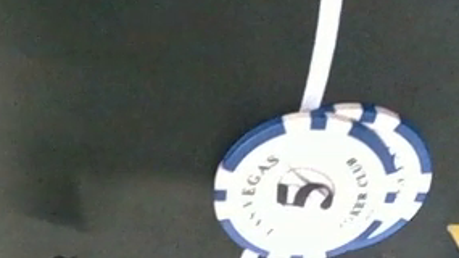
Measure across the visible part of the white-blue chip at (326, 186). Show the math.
Actual size ≈ 3.9 cm
Endpoints: (215, 186), (393, 186)
Size in the image = 393 − 215 = 178 px
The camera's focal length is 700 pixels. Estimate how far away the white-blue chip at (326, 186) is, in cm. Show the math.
Depth = focal length × actual size / size in the image = 700 × 3.9 / 178 = 15.3 cm
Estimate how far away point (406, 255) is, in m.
0.174
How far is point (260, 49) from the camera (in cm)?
13.7
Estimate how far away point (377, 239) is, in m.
0.163
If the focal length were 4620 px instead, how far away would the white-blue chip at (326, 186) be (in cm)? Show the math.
Depth = focal length × actual size / size in the image = 4620 × 3.9 / 178 = 101.2 cm
